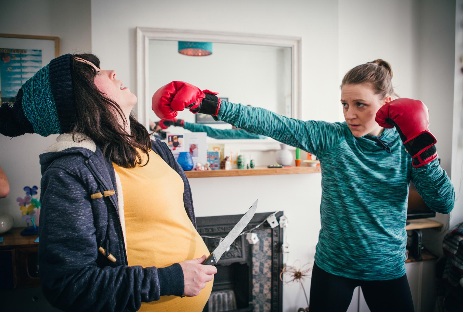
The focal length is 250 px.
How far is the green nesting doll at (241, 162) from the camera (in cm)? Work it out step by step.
Opposite edges: (240, 154), (240, 169)
Physical span ≈ 10.3 cm
Apparent span = 169 − 154 = 15 px
Depth = focal length × physical span / apparent span = 250 × 10.3 / 15 = 171.7 cm
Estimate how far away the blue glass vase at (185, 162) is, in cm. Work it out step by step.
Opposite edges: (185, 151), (185, 170)
Physical span ≈ 12.4 cm
Apparent span = 170 − 151 = 19 px
Depth = focal length × physical span / apparent span = 250 × 12.4 / 19 = 163.2 cm
